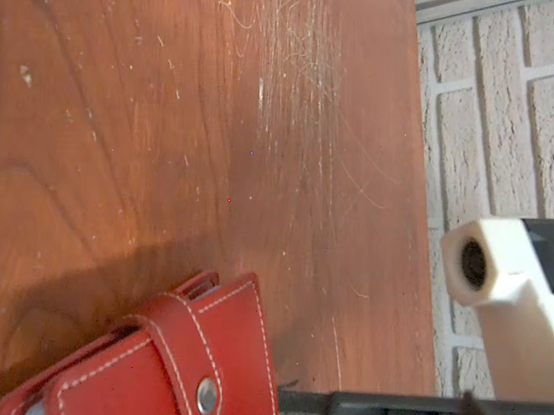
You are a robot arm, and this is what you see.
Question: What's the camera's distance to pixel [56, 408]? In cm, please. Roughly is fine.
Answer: 12 centimeters

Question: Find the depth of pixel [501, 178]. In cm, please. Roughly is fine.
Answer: 59 centimeters

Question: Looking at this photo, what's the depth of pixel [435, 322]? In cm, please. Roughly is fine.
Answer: 61 centimeters

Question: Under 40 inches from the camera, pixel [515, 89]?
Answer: yes

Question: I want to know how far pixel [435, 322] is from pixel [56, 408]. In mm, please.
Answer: 541 millimeters

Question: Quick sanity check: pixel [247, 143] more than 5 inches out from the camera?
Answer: yes

